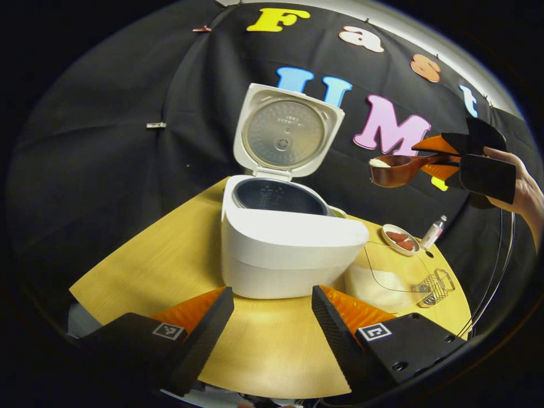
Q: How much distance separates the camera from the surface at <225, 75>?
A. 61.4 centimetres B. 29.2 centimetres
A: A
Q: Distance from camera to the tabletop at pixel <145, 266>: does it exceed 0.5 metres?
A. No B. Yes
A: A
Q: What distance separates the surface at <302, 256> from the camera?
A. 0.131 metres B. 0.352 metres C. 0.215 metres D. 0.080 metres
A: C
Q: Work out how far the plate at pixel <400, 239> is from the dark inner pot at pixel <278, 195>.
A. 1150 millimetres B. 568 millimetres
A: B
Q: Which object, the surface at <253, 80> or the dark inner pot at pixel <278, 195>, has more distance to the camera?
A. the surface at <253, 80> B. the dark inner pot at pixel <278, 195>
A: A
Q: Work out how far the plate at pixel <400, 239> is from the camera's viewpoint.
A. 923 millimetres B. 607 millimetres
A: B
